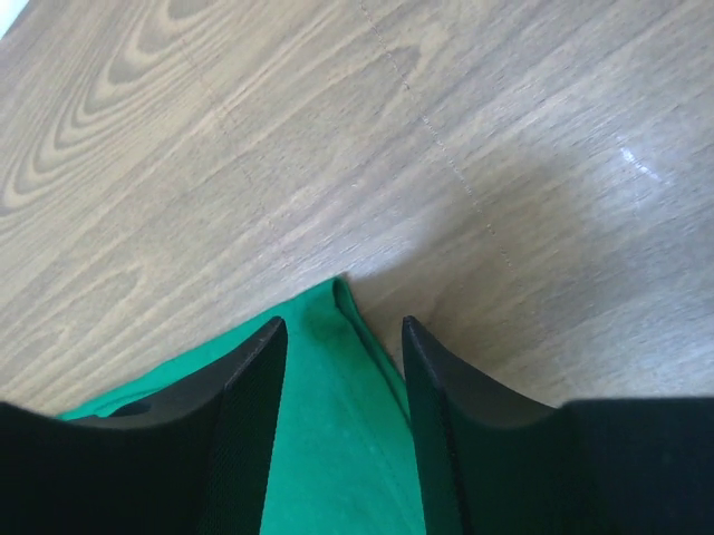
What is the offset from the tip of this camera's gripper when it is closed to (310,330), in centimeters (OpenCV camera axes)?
(-1.3, 0.3, 1.8)

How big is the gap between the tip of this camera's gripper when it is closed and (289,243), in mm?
40

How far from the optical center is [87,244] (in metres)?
0.208

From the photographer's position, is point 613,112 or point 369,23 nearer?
point 613,112

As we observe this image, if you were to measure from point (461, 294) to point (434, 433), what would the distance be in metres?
0.067

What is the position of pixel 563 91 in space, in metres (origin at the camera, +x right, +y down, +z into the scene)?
(0.059, -0.052, 0.126)

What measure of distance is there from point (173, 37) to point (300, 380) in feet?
0.482

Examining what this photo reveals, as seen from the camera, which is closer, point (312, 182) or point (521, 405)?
point (521, 405)

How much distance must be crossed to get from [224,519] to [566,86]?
5.47 inches

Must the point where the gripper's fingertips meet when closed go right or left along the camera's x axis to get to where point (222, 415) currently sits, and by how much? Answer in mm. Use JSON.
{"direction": "left", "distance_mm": 19}

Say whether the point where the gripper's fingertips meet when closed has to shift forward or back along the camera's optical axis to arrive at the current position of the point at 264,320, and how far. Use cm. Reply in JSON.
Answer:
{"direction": "forward", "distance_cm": 2.5}

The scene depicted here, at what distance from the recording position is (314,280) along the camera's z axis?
0.541 ft

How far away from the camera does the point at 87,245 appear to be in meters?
0.208

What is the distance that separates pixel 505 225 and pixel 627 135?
1.61 inches

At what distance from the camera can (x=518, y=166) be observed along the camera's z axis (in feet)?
0.438

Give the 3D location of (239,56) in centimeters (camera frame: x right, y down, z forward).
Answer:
(-4.6, -8.1, 16.5)

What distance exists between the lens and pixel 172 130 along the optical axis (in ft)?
0.594

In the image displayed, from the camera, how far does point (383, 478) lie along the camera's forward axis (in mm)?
164

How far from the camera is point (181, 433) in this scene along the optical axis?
6.3cm

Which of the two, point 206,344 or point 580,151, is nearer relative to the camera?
point 580,151

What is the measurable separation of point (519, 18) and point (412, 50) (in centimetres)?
3.3

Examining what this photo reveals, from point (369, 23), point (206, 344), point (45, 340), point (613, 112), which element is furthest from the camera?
point (45, 340)

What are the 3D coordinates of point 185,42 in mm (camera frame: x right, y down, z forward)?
(-70, -91, 173)

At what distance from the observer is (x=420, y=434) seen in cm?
10.7

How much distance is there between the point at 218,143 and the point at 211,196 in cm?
2.1

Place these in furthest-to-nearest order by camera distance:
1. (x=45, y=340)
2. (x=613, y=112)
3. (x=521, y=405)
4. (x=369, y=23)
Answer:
1. (x=45, y=340)
2. (x=369, y=23)
3. (x=613, y=112)
4. (x=521, y=405)

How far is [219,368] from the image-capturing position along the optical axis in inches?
3.91
